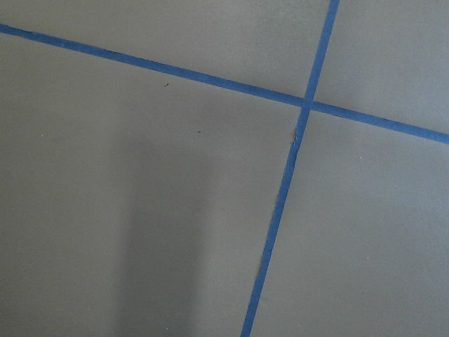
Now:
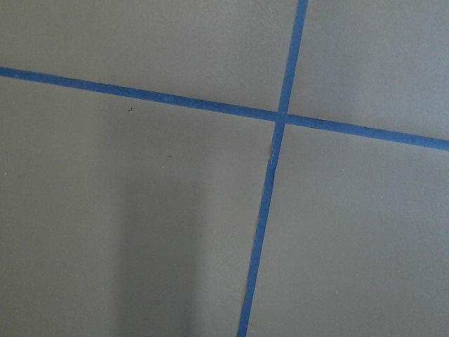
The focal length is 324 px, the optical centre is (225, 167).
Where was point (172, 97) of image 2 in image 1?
[206, 76]
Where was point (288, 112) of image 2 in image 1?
[314, 99]
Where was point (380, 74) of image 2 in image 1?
[402, 70]
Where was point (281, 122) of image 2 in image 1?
[307, 108]
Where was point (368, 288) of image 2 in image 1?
[377, 272]
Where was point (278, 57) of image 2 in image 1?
[308, 48]
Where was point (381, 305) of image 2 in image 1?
[388, 290]
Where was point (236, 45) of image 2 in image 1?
[270, 34]
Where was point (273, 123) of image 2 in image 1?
[299, 108]
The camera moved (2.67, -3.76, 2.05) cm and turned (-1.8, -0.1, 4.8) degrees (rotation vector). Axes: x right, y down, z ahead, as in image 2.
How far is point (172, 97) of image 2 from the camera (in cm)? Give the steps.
Match in image 1: (206, 76)
Lens distortion: small
With the camera's turn undone = (206, 76) rotated by (1.8, 0.1, -4.8) degrees = (198, 67)
Parallax in y = 67 - 97 = -30 px
Pixels from centre = 67 - 167 = -100 px
Depth = (focal length * move down - pixels from centre * move ahead) / parallax = (324 * (-3.76) - (-100) * 2.05) / (-30) = (-1218.24 - (-205)) / (-30) = -1013.24 / (-30) = 33.8 cm
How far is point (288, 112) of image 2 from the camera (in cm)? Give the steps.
Match in image 1: (314, 99)
Lens distortion: small
With the camera's turn undone = (314, 99) rotated by (1.8, 0.1, -4.8) degrees = (309, 81)
Parallax in y = 81 - 112 = -31 px
Pixels from centre = 81 - 167 = -86 px
Depth = (focal length * move down - pixels from centre * move ahead) / parallax = (324 * (-3.76) - (-86) * 2.05) / (-31) = (-1218.24 - (-176.3)) / (-31) = -1041.94 / (-31) = 33.6 cm
